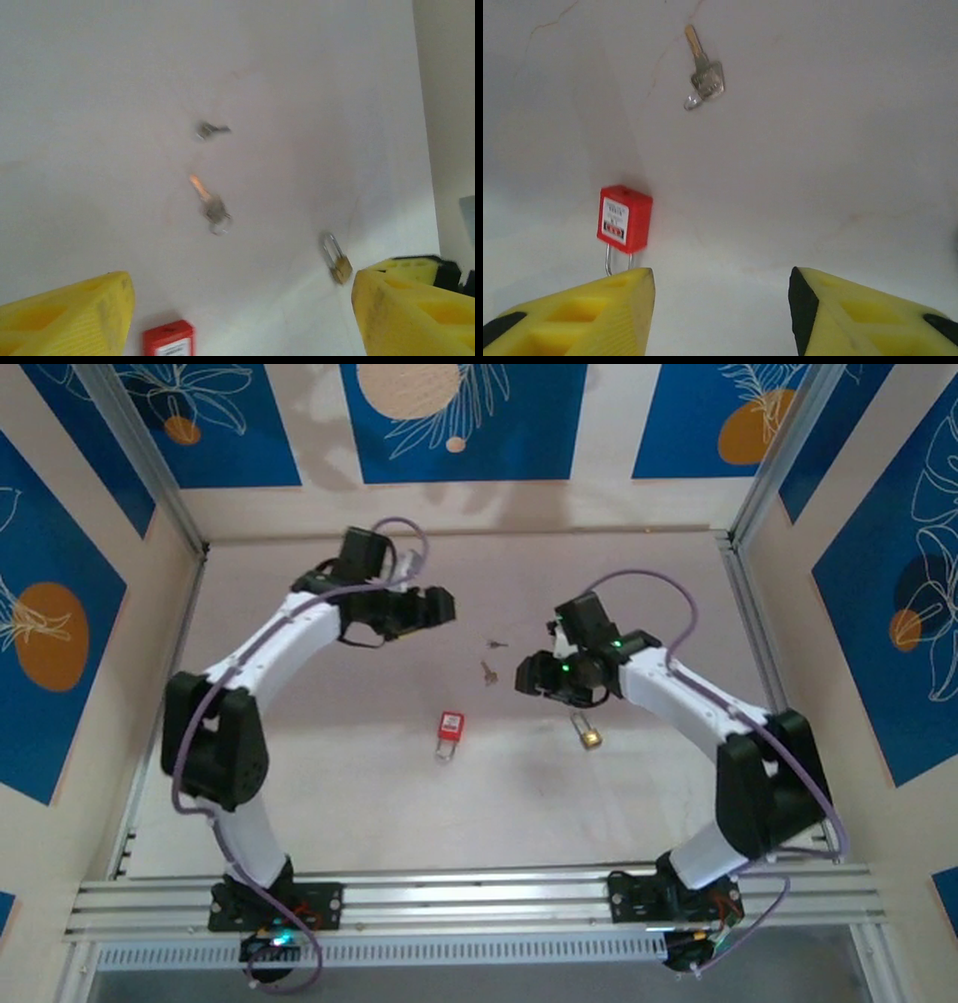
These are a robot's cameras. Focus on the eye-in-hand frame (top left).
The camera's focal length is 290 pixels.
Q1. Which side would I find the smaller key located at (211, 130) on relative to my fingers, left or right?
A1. left

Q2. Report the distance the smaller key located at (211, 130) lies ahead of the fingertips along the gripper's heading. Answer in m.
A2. 0.199 m

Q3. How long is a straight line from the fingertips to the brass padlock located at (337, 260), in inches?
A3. 12.9 in

